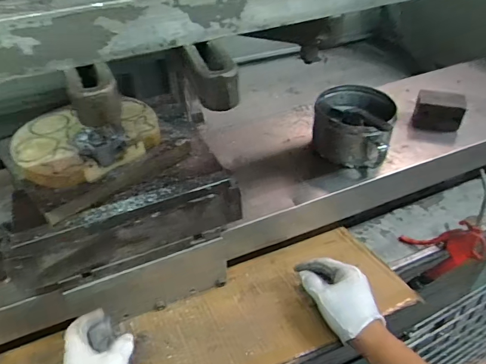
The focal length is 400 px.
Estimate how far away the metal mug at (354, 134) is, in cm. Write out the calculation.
Edge pixels: (366, 85), (366, 173)
Actual size ≈ 15.3 cm
Apparent size = 173 - 85 = 88 px
Distance from the camera = focal length · actual size / apparent size = 400 · 15.3 / 88 = 69.5 cm
